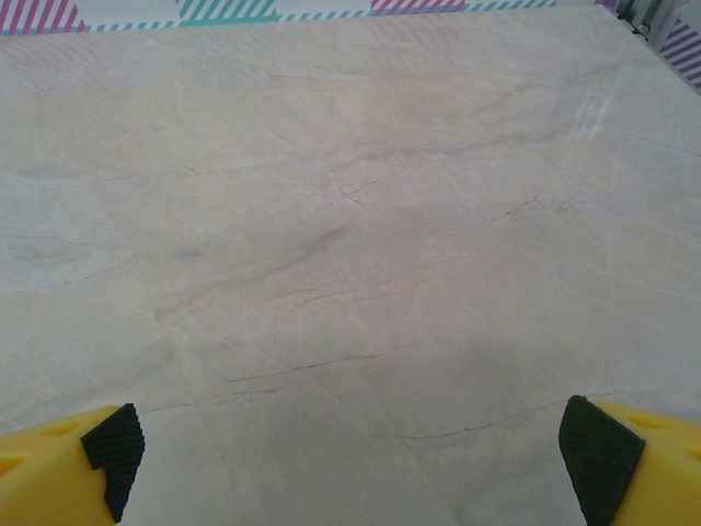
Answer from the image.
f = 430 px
> Between pixel (606, 267) and pixel (123, 135), what's closest to the camera?
pixel (606, 267)
> If I'm looking through this camera, how far away is pixel (533, 183)? Use centimetres. Roughly is fine. Digits only.
23
> I'd like the distance from the camera to pixel (204, 134). Use centimetres. Roughly is fine. Digits only.
27
> Estimate depth: pixel (420, 103). Use centimetres. Roughly is fine. Digits only.
28
> Find out if pixel (283, 319) is farther than 43 centimeters from the camera
Return a boolean.
False
> Are the camera and pixel (620, 192) separated by more than 30 centimeters? Return a boolean.
False
> Estimate, in the real 3D scene, the distance from pixel (123, 135) to pixel (533, 183). Use centimetres. Roughly is fine. Digits only.
25
